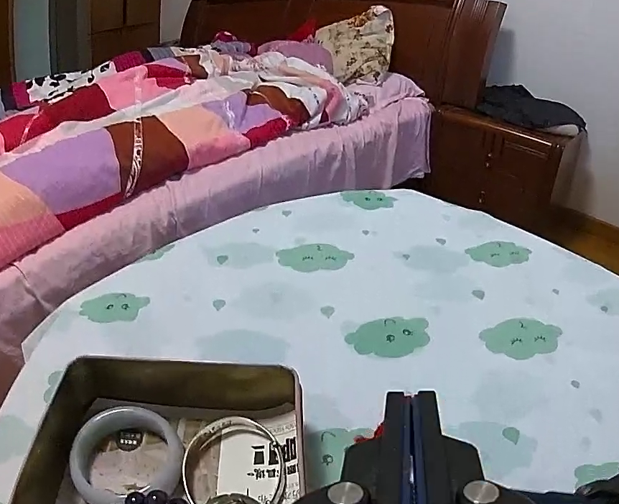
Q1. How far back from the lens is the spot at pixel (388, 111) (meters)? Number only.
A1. 1.514

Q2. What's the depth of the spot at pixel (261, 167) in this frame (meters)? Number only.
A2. 1.097

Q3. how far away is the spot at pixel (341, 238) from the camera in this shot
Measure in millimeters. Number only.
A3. 440

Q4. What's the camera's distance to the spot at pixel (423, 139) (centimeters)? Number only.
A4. 160.7

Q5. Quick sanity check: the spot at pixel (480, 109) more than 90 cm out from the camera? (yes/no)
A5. Yes

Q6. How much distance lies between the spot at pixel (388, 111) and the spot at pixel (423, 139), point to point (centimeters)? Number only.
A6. 19.4

